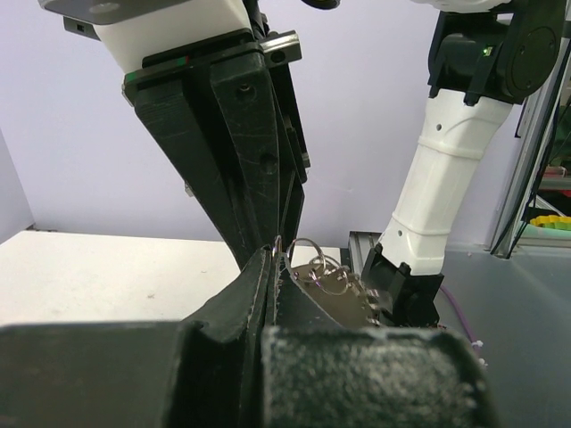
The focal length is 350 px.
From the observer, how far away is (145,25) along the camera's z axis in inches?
5.48

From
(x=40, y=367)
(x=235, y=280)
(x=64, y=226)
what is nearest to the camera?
(x=40, y=367)

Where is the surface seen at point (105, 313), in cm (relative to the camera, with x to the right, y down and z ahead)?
(-27.8, 14.9, 54.4)

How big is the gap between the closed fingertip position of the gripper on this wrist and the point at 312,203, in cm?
59.1

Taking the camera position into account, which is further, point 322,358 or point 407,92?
point 407,92

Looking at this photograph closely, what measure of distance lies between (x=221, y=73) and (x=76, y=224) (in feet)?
2.718

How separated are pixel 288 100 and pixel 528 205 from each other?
0.658m

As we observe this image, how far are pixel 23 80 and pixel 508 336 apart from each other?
3.154 ft

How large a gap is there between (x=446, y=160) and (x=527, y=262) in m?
0.478

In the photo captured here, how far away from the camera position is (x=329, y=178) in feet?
2.317

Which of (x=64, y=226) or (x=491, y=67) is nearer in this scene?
(x=491, y=67)

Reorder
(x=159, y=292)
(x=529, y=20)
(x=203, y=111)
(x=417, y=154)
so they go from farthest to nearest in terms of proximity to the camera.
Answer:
(x=159, y=292) > (x=417, y=154) > (x=529, y=20) > (x=203, y=111)

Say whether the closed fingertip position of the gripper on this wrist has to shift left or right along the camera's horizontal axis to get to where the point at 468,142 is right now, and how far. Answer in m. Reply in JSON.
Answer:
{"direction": "right", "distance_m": 0.184}

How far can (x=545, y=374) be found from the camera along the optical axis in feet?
1.478

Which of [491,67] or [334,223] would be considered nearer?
[491,67]

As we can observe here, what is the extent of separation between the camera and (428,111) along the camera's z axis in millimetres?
362

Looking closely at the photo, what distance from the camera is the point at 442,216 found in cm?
37.4

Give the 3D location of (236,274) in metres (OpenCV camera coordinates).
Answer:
(-0.085, 0.102, 0.636)

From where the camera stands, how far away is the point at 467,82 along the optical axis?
0.328 meters

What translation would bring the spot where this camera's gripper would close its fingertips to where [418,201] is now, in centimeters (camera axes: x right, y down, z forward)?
(14.9, -3.4, 22.3)

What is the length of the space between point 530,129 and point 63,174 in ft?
3.027

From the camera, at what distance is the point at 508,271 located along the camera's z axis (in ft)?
2.130

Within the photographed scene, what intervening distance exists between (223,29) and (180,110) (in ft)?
0.125

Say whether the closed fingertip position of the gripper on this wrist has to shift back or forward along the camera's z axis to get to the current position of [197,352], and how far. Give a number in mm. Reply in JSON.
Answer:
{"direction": "back", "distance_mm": 109}

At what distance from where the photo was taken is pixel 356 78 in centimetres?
61.4

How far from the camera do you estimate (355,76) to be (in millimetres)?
613

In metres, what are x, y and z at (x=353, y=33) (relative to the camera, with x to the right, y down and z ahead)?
(0.117, -0.309, 0.582)
